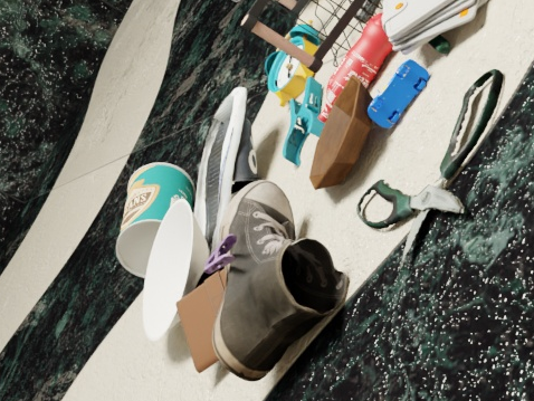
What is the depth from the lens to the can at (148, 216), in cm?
145.3
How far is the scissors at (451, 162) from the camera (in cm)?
93.3
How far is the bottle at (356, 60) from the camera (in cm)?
117.2
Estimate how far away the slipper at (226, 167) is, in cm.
132.0
